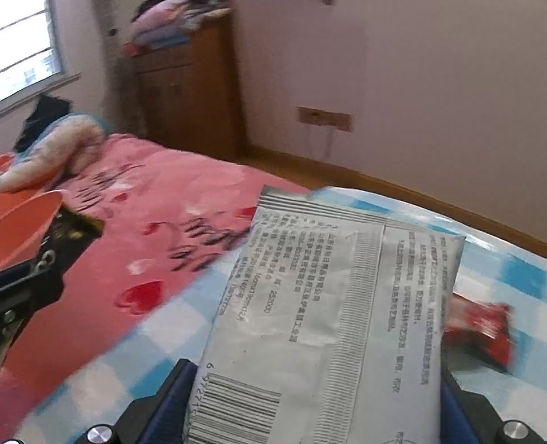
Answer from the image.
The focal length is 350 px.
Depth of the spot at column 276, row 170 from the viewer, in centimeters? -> 205.4 centimeters.
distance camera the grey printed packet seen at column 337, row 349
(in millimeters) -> 106 millimeters.
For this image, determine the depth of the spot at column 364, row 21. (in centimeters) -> 129.7 centimeters.
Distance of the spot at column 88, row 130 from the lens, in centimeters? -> 114.6 centimeters.
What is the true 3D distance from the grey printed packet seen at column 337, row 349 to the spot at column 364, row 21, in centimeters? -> 154.8 centimeters.
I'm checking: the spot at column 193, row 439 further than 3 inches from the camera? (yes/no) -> Yes.
